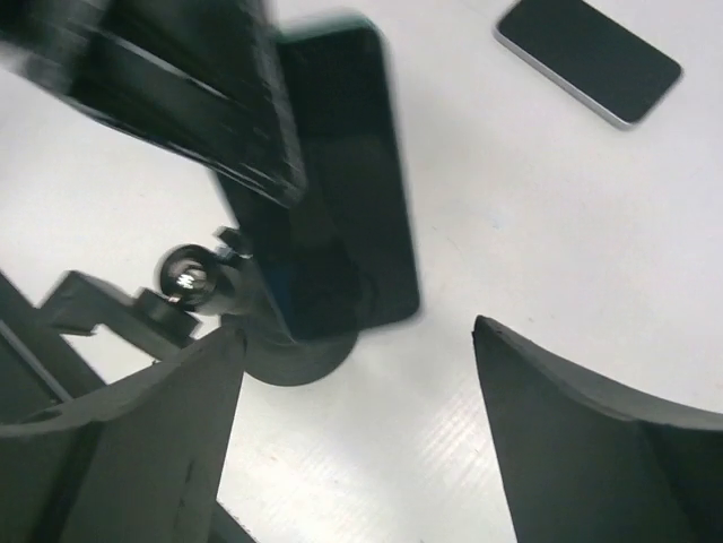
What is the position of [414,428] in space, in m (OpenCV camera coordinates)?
(0.038, 0.111, 0.326)

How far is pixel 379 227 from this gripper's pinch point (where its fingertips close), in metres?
0.053

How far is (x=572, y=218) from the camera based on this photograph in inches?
13.57

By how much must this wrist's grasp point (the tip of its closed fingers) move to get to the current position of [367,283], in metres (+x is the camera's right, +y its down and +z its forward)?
(0.004, -0.015, 0.053)

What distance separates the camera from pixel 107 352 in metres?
0.356

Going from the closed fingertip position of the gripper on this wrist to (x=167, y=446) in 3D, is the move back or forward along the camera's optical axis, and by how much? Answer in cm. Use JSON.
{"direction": "back", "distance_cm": 5.8}

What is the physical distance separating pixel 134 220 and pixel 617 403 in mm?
390

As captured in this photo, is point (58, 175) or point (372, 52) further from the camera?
point (58, 175)

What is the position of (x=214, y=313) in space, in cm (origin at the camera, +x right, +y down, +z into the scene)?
(-6.5, 1.6, 19.2)

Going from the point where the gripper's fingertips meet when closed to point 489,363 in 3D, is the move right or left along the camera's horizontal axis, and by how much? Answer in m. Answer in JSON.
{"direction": "right", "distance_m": 0.039}

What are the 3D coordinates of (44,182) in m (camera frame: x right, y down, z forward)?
(-0.284, -0.085, 0.390)

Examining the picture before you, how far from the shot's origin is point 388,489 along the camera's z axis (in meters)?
0.319

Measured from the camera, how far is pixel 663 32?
36.7 centimetres

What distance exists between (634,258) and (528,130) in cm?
13.1

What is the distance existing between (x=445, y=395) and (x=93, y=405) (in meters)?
0.279

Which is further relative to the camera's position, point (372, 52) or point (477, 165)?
point (477, 165)

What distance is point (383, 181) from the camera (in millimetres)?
171

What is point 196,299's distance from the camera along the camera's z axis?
176mm

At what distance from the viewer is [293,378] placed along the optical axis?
328mm

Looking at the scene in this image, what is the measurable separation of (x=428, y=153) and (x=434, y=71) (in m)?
0.075

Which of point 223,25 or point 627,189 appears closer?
point 223,25

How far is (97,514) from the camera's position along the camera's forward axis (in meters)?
0.068

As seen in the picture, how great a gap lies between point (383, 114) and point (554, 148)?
0.255m

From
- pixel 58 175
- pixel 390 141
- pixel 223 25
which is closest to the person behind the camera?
pixel 223 25

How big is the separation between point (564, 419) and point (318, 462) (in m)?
0.277

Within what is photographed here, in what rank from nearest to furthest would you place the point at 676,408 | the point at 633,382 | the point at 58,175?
the point at 676,408, the point at 633,382, the point at 58,175

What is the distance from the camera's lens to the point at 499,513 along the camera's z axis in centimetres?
31.0
